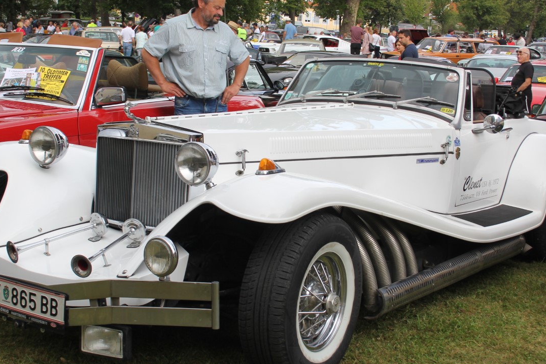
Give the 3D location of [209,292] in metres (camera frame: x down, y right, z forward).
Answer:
(0.49, -0.28, 3.10)

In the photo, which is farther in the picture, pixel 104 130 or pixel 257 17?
pixel 257 17

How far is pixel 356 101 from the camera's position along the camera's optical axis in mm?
5154

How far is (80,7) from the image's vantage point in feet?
172

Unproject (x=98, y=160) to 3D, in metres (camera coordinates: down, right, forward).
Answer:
(-0.12, -1.00, 3.97)

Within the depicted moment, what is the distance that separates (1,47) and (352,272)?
4.41m

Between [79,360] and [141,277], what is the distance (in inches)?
32.1

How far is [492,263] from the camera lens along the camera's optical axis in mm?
4879

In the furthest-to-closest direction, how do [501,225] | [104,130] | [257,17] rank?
[257,17]
[501,225]
[104,130]

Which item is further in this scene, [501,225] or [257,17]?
[257,17]

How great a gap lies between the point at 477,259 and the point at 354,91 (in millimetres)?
1560

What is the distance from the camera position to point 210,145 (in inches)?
144

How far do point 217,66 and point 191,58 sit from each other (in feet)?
0.77

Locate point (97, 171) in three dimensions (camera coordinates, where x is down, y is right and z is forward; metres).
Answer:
(-0.06, -1.01, 3.99)

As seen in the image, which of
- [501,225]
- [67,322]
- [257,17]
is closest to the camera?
[67,322]

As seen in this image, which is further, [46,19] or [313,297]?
[46,19]

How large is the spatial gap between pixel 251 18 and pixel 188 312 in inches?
1217

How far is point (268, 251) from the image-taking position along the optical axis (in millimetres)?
3235

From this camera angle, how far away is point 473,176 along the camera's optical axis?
5.15m

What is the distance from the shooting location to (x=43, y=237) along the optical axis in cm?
374

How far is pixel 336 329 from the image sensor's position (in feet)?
12.0

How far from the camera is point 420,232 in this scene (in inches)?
176

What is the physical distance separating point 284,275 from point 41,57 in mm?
3979
